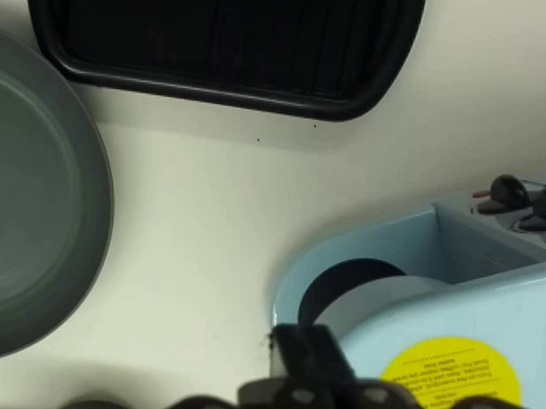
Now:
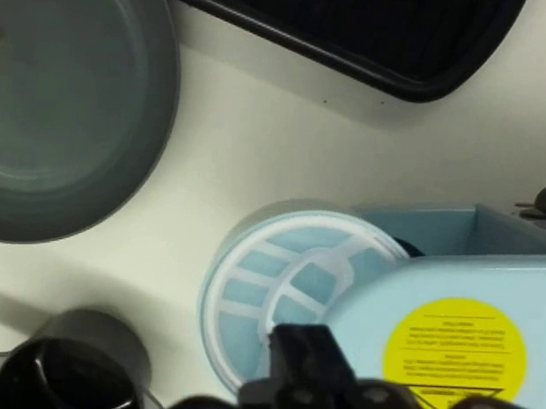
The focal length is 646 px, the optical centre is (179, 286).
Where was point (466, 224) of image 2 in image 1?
[430, 228]
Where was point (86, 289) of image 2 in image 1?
[75, 381]
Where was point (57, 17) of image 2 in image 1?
out of view
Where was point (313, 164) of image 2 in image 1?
[262, 203]
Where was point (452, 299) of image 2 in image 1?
[427, 340]
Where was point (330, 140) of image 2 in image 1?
[273, 176]
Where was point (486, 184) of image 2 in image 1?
[438, 178]
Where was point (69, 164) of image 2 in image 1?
[23, 266]
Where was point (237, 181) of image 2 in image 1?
[193, 239]
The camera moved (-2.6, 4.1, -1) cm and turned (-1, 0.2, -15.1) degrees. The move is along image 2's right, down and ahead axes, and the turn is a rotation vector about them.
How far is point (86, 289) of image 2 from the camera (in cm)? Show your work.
Match in image 1: (75, 381)
Lens distortion: small
Corrected for the turn = (75, 381) rotated by (1, -0.2, 15.1) degrees = (53, 339)
Parallax in y = 339 − 289 = 50 px
Pixels from centre = 339 − 286 = 53 px
Depth = (focal length × move down − pixels from centre × move ahead) ÷ parallax = (646 × 4.1 − 53 × (-1)) ÷ 50 = (2648.6 − (-53)) ÷ 50 = 2701.6 ÷ 50 = 54.0 cm
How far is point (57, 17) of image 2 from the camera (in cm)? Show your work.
Match in image 1: out of view, so can't triangulate
Depth ≈ 48.0 cm
